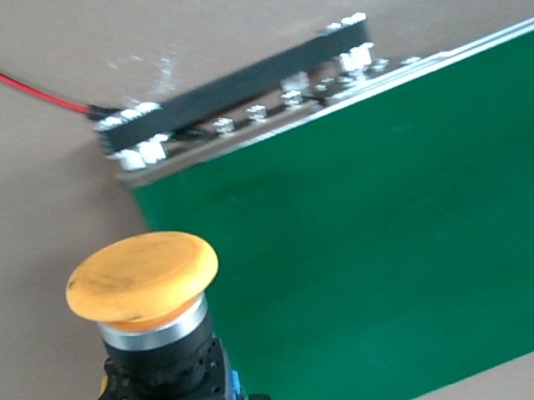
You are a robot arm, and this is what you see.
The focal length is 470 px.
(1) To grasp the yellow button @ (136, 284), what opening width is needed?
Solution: A grasp on the yellow button @ (136, 284) requires a jaw opening of about 3.7cm.
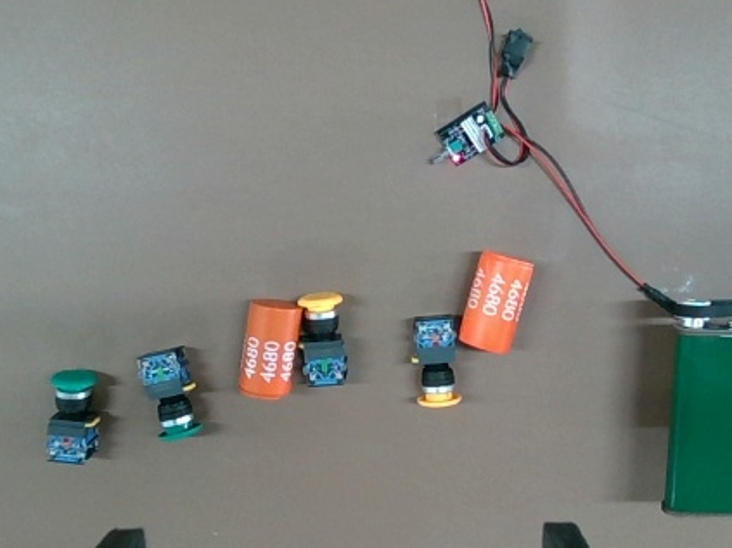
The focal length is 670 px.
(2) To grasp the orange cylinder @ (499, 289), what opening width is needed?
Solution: A grasp on the orange cylinder @ (499, 289) requires a jaw opening of about 4.5cm.
